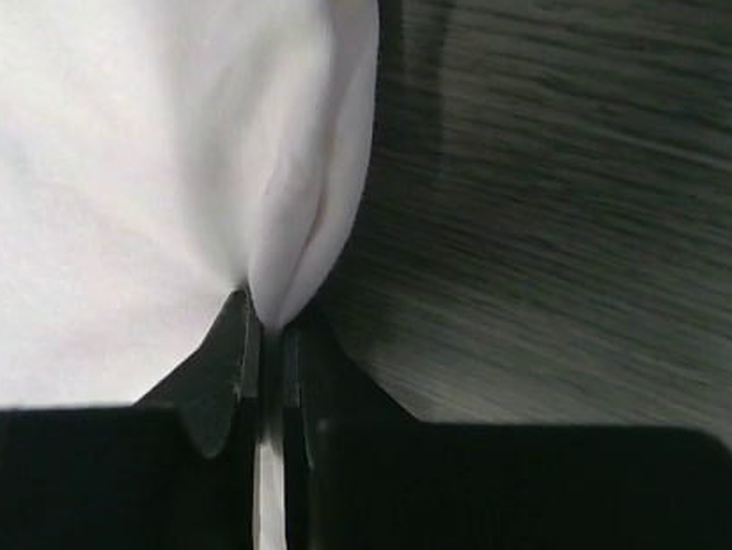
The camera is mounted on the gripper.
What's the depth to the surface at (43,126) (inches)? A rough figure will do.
6 inches
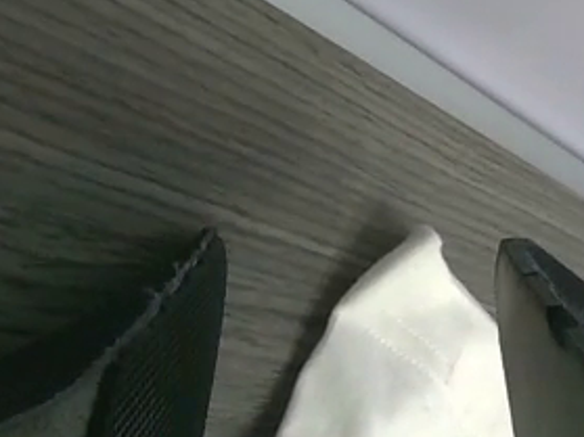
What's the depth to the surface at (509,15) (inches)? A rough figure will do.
7 inches
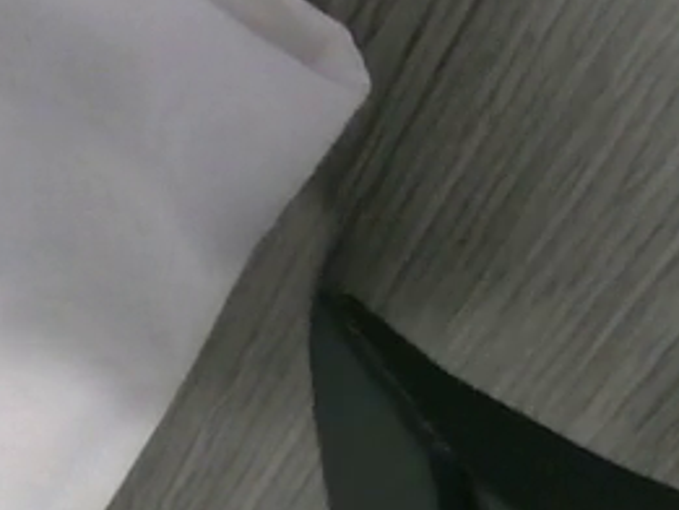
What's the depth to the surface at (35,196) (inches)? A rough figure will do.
6 inches
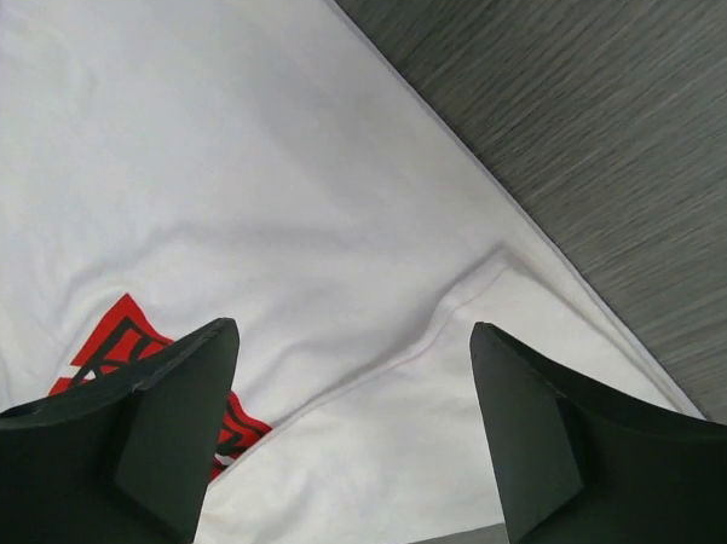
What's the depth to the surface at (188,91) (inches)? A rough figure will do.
8 inches
